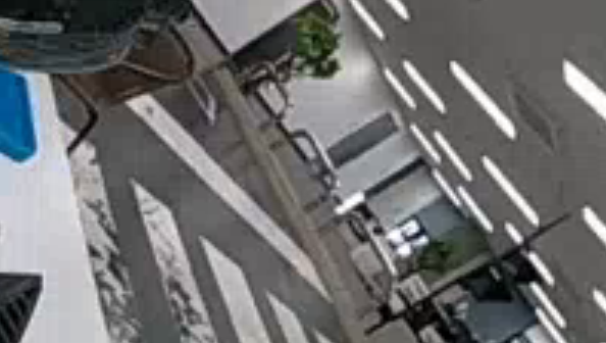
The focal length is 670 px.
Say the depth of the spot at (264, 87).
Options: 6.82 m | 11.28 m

6.82 m

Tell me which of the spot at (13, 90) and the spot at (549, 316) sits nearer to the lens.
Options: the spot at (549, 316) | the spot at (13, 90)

the spot at (13, 90)

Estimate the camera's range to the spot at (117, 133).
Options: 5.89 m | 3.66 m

3.66 m

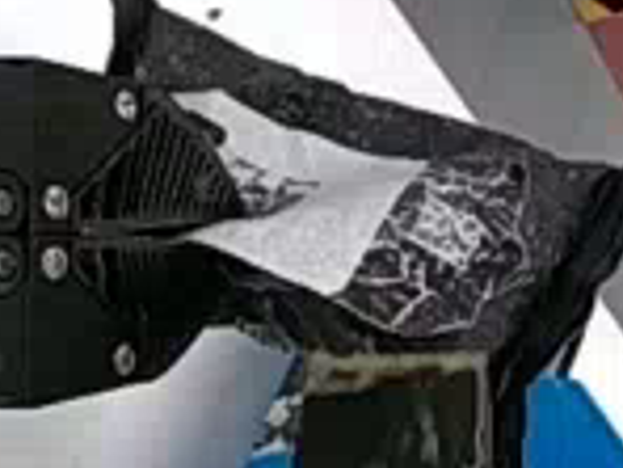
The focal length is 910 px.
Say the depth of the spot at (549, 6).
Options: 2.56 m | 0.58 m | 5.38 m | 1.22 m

2.56 m

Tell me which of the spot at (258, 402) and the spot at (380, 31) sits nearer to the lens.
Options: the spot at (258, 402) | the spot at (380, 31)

the spot at (258, 402)

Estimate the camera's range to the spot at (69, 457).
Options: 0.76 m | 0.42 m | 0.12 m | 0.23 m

0.42 m

